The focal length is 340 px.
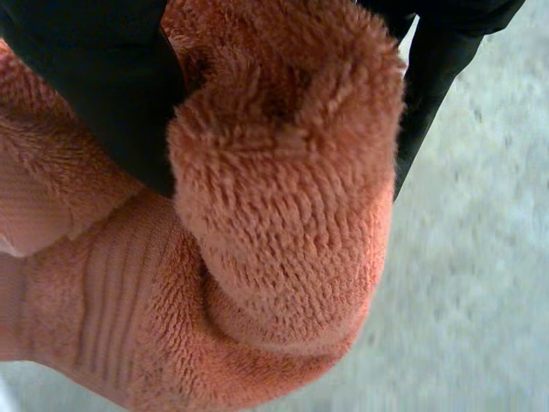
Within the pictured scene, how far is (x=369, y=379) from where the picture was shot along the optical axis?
0.45 m

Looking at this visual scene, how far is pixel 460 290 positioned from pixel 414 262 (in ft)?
0.27

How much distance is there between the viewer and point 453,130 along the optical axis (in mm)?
588

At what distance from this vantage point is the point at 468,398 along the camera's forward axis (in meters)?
0.46

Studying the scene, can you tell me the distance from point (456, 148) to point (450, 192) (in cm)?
8.4

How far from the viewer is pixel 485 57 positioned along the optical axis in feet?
2.13

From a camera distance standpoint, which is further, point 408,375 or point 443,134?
point 443,134

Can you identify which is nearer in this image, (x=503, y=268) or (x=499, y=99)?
(x=503, y=268)

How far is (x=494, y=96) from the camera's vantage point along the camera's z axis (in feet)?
2.05

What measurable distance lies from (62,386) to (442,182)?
0.61 metres

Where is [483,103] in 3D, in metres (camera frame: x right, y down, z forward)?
(0.389, -0.183, 0.615)

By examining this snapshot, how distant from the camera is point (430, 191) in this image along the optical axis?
21.54 inches

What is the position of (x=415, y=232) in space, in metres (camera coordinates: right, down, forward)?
(0.224, 0.045, 0.524)

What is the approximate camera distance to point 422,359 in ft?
1.54

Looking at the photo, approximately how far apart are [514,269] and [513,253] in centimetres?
2.6

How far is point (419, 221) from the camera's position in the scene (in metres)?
0.53

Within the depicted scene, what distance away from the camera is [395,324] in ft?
1.57

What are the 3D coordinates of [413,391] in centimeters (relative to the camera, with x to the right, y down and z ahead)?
(19.4, 25.7, 45.6)

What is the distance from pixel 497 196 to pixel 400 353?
313 mm

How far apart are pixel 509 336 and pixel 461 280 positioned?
0.336ft

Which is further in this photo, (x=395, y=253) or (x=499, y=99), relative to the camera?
(x=499, y=99)
